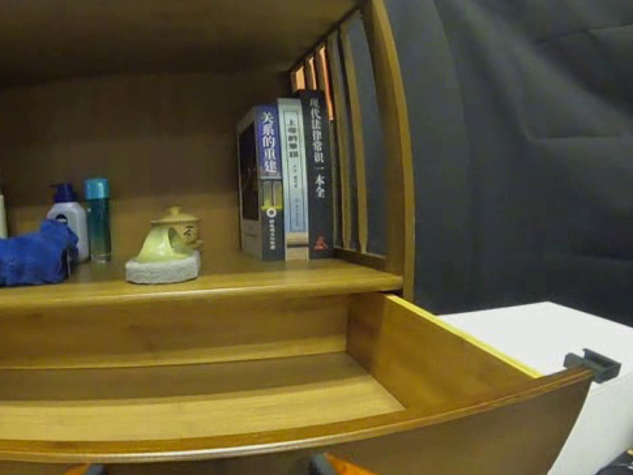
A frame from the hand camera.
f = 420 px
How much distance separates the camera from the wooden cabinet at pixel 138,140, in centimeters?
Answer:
66.2 cm
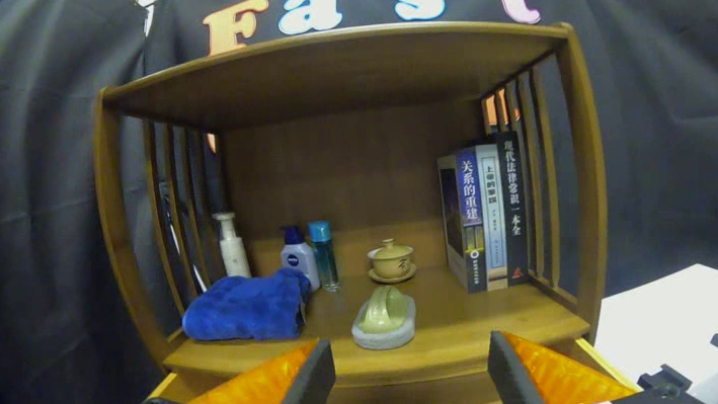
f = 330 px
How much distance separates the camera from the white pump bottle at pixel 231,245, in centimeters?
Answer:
57.2 cm
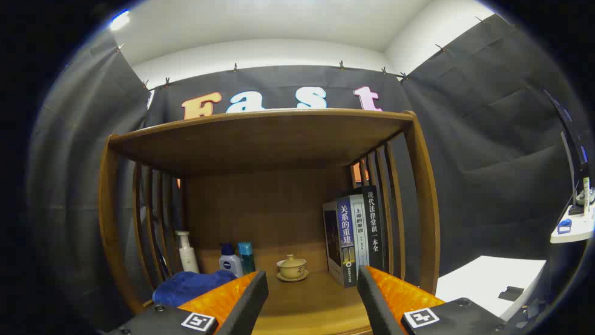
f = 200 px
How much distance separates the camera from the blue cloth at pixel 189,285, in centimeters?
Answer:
28.4 cm
